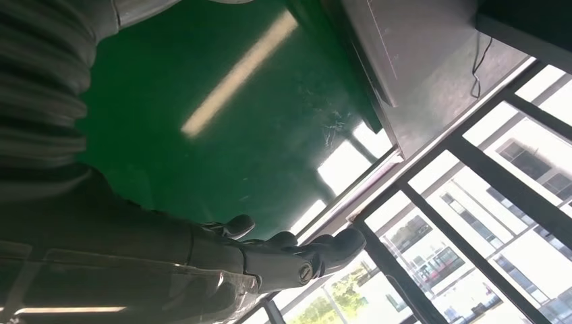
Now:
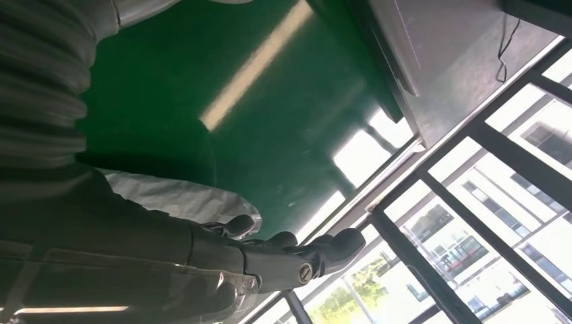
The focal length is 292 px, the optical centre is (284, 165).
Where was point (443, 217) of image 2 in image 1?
[422, 227]
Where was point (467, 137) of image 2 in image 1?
[446, 150]
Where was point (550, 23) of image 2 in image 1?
[521, 44]
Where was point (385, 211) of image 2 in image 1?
[366, 221]
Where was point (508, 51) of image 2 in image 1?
[481, 68]
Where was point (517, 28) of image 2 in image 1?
[489, 46]
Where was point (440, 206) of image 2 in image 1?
[420, 217]
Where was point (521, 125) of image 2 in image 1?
[495, 140]
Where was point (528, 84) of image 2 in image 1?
[502, 101]
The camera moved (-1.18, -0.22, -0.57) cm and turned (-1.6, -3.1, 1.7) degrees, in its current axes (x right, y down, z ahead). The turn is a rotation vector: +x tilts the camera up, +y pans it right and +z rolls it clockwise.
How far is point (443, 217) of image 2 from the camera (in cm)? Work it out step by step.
Same point in image 1: (422, 227)
Lens distortion: small
With the camera's turn undone = (422, 227) rotated by (1.6, 3.1, -1.7) degrees = (443, 216)
Disparity in y = 216 - 217 = -1 px, too small to triangulate
Estimated depth ~ 221.6 cm
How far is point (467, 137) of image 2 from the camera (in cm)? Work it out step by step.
Same point in image 1: (446, 150)
Lens distortion: small
With the camera's turn undone = (446, 150) rotated by (1.6, 3.1, -1.7) degrees = (467, 136)
Disparity in y = 136 - 137 = -1 px, too small to triangulate
Estimated depth ~ 216.6 cm
